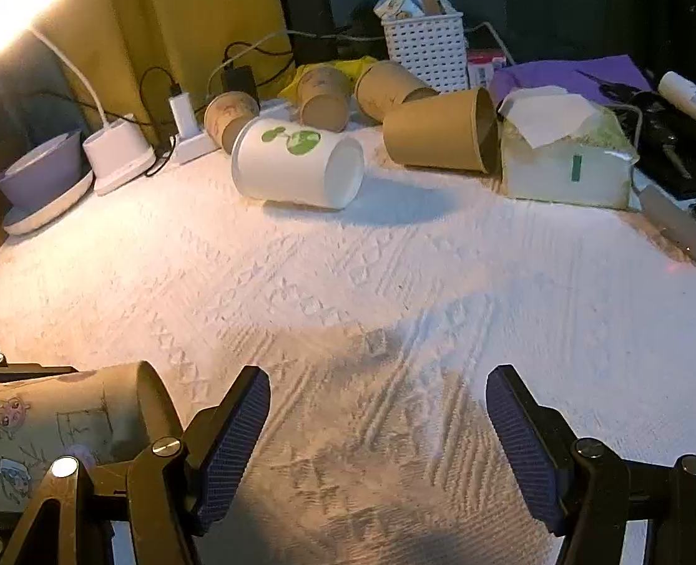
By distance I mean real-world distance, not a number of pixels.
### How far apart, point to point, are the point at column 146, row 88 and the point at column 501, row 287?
roughly 53.8 cm

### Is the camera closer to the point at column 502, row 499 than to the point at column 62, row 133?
yes

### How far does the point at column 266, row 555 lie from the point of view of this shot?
roughly 11.2 cm

